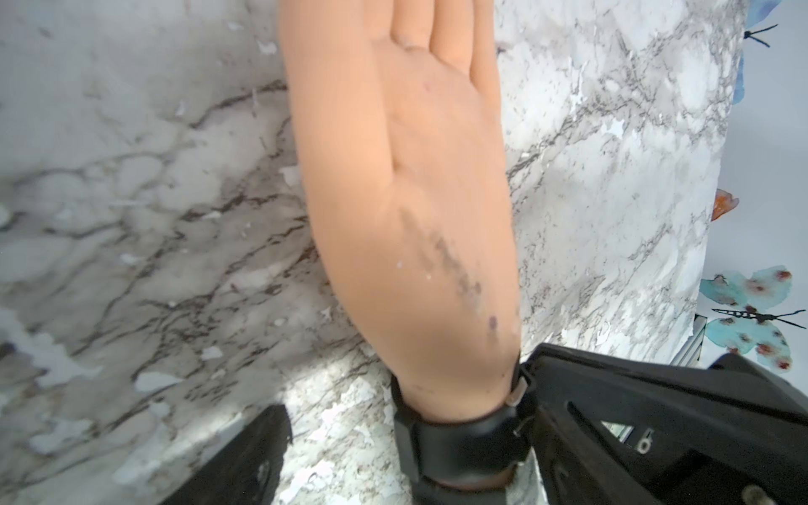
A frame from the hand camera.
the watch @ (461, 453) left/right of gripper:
right
